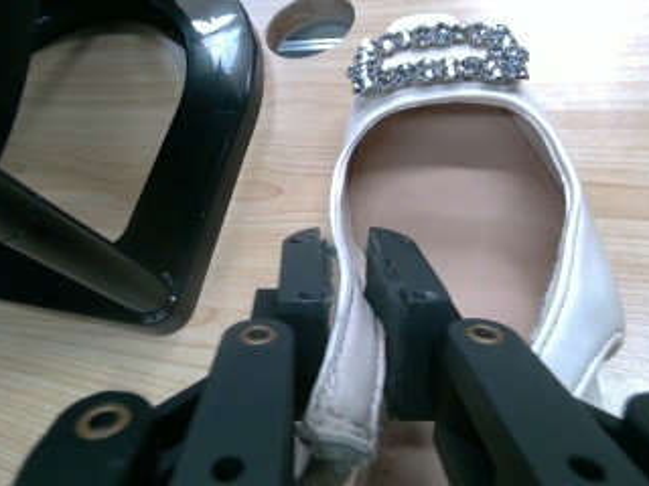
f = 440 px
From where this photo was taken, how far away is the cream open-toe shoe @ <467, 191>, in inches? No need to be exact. 7 inches
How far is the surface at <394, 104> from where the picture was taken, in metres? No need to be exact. 0.15 metres
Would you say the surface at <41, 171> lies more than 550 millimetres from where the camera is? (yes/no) no
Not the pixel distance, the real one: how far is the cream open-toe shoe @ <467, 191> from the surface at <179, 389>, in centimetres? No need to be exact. 13 centimetres
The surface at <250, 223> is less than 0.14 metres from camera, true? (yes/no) no
